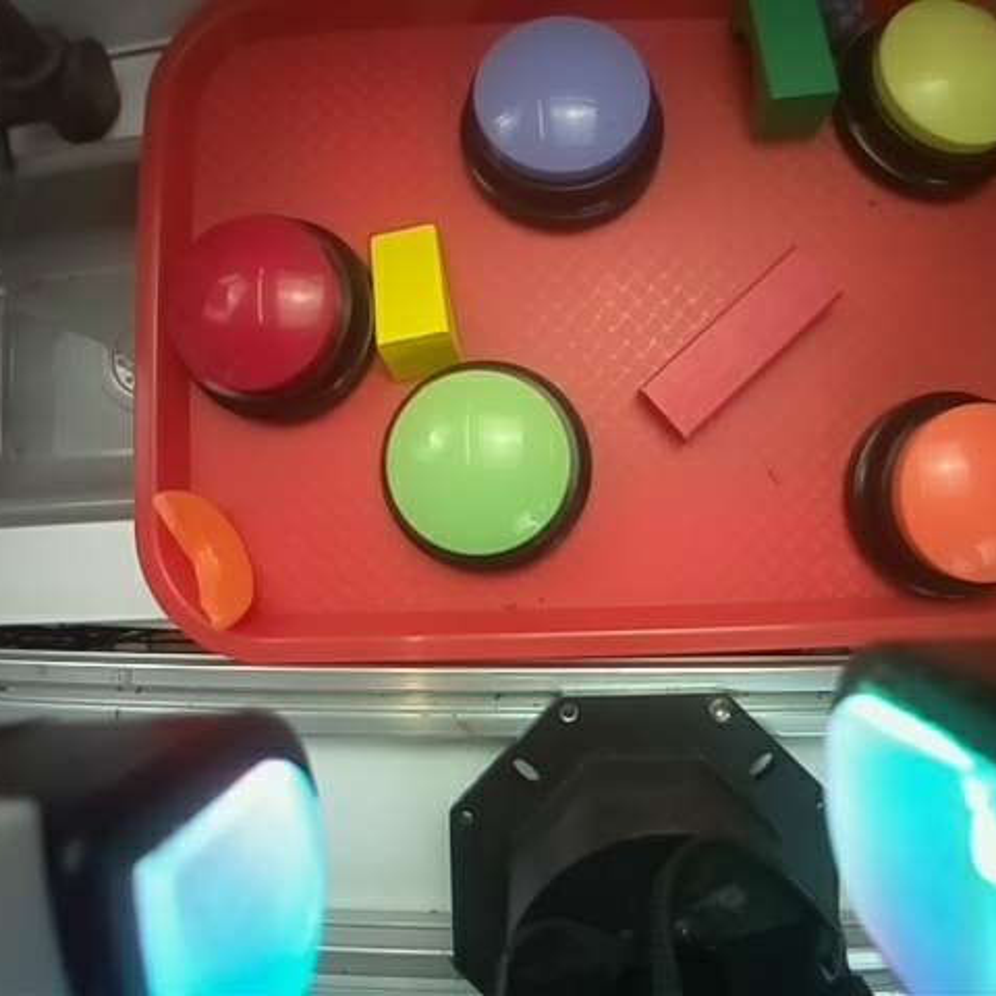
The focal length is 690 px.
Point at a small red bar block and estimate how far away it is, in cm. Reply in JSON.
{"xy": [739, 343], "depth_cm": 28.6}
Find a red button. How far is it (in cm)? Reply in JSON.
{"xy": [258, 308], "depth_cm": 26.2}
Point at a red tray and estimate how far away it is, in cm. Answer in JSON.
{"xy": [326, 125], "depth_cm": 30.0}
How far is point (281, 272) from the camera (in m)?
0.263
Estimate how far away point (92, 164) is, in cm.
30.4
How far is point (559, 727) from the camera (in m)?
0.266
